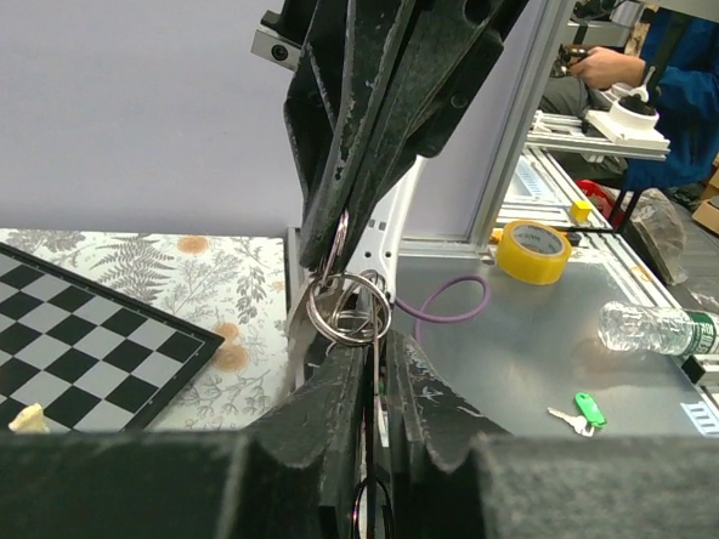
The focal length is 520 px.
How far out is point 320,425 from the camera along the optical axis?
8.0 cm

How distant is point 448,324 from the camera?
67.8 cm

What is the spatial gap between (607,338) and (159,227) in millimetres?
634

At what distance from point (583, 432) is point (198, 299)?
476 mm

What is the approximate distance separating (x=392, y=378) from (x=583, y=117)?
141.7 cm

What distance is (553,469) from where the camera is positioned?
0.103 feet

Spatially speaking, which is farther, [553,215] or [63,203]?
[553,215]

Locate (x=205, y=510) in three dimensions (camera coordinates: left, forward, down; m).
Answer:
(0.010, 0.033, 0.015)

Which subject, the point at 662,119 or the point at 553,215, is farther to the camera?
the point at 662,119

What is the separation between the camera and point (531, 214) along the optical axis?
0.933m

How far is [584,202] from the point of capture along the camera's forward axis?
954 mm

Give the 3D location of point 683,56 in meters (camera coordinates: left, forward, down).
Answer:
(-0.779, 1.212, -0.513)

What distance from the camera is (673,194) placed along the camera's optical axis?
9.995ft

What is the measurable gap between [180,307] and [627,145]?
107.8cm

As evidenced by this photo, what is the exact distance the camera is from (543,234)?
0.805 meters

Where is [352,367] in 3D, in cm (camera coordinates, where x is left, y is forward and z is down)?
(0.1, 11.2, 2.1)

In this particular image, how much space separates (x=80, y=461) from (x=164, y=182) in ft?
2.422

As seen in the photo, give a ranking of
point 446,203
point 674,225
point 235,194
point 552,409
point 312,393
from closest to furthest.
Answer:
1. point 312,393
2. point 552,409
3. point 235,194
4. point 446,203
5. point 674,225

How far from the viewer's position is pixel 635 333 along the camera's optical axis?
0.653 m

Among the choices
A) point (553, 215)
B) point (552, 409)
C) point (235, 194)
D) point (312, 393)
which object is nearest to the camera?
point (312, 393)

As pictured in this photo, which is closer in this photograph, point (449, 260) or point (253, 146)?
point (253, 146)

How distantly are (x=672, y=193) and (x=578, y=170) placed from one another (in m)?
2.073

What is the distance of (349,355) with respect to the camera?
120mm
